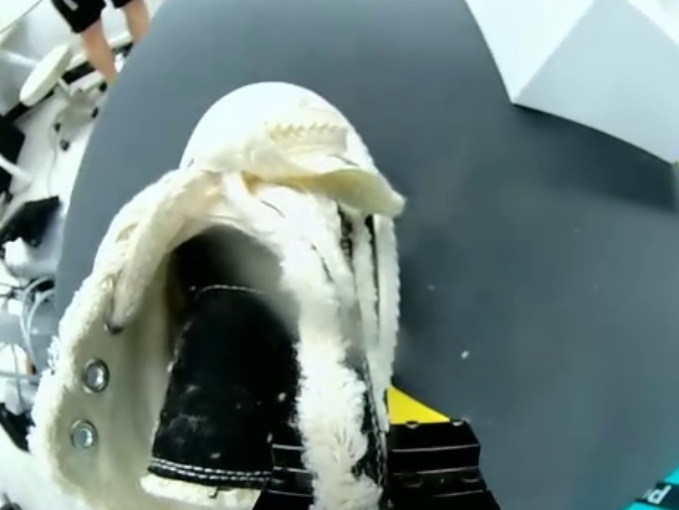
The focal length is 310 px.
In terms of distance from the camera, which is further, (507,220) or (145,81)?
(145,81)

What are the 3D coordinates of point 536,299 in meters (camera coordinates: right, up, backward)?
(0.125, -0.027, -0.169)

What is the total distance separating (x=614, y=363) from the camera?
6.23 inches

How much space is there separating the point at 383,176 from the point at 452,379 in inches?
5.00

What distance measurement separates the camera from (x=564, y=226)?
183 mm

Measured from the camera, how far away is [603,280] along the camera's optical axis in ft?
0.572

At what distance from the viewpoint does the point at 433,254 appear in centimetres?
17.5

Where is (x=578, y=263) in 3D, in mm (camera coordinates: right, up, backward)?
(170, -2, -177)

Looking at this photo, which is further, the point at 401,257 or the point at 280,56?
the point at 280,56

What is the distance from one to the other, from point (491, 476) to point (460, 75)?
29.6 cm

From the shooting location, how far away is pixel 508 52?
199mm

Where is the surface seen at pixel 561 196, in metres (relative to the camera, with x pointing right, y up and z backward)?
(0.165, 0.048, -0.189)

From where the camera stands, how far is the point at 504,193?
187mm

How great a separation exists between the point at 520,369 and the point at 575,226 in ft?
0.383

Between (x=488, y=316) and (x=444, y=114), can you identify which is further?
(x=444, y=114)

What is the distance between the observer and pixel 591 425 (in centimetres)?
14.6

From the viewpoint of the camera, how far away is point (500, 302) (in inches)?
6.64

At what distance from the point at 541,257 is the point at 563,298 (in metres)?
0.033

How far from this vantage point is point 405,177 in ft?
0.611

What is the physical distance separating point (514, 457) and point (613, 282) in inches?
6.14

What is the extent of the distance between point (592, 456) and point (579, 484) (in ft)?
0.081
